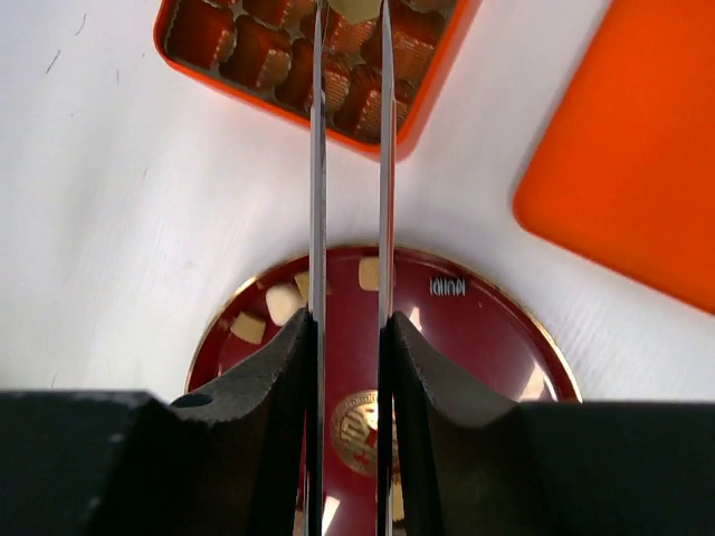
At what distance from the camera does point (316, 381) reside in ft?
0.429

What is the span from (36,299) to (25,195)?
94 mm

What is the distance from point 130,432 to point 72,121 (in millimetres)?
430

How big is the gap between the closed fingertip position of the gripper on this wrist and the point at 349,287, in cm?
18.0

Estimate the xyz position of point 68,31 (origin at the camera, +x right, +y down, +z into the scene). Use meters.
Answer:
(-0.243, -0.197, 0.362)

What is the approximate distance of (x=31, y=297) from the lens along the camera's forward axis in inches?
15.66

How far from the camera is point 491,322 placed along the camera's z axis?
31.2 cm

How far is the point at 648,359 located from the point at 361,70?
0.905ft

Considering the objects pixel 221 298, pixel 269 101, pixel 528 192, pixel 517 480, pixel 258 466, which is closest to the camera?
pixel 517 480

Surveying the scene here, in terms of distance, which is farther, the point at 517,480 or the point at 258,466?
the point at 258,466

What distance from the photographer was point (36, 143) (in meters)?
0.380

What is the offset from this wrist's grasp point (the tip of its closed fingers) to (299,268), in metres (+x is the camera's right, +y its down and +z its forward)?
(-0.041, -0.017, 0.174)

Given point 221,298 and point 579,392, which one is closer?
point 579,392

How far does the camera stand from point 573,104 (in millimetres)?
288

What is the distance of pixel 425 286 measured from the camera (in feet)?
1.041

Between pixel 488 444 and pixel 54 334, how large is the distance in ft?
1.512

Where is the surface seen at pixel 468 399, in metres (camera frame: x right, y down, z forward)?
(0.019, 0.023, 0.077)

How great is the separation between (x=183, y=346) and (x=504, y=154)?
29.6 cm

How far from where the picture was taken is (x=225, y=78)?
28.5 centimetres

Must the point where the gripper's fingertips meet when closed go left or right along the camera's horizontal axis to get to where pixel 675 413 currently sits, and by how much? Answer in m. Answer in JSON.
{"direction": "right", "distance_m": 0.027}

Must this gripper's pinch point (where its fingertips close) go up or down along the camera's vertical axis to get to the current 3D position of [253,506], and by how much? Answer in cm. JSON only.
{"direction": "down", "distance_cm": 1.8}

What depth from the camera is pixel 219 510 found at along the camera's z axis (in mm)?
54

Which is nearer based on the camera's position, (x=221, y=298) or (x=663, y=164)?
(x=663, y=164)

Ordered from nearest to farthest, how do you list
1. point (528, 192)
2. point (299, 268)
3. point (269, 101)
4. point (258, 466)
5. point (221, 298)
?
point (258, 466)
point (269, 101)
point (528, 192)
point (299, 268)
point (221, 298)

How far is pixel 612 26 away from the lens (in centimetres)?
27.8

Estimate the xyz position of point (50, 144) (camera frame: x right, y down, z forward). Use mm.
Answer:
(-269, -107, 377)

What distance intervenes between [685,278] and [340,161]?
0.815 ft
